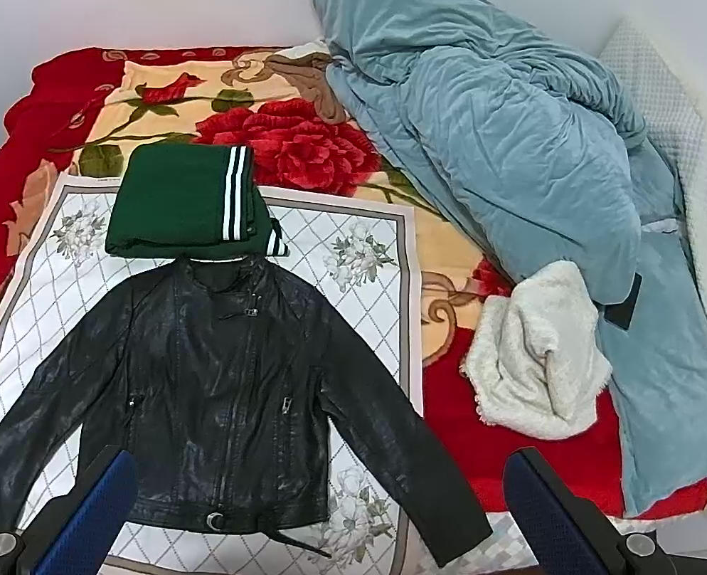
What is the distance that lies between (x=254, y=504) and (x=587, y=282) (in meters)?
0.74

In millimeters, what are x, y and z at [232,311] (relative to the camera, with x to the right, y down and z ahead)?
(-209, 40, 737)

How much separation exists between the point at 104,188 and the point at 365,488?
2.740 ft

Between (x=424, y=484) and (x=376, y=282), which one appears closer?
(x=424, y=484)

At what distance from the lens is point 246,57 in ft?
3.95

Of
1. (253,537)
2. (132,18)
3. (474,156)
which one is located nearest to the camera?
(253,537)

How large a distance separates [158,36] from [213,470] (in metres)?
1.30

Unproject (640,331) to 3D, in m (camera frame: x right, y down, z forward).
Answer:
(0.661, 0.087, 0.844)

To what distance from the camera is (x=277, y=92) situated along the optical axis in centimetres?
112.9

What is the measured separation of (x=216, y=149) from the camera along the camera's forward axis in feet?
2.91

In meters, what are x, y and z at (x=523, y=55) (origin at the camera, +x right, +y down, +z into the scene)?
(0.424, -0.572, 0.910)

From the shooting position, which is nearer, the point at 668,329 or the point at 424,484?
the point at 424,484

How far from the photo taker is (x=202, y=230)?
30.61 inches

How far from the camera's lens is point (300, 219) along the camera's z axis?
35.09 inches

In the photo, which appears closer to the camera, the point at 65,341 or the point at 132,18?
the point at 65,341

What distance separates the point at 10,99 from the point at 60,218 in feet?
3.04

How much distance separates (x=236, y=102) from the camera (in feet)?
3.56

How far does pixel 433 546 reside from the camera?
0.60 m

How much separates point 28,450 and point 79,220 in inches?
19.78

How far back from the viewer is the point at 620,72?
1167mm

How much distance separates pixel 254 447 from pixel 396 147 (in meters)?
0.73

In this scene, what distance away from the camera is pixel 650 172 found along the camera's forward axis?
101.3cm

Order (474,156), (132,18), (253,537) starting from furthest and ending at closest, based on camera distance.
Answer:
(132,18) → (474,156) → (253,537)
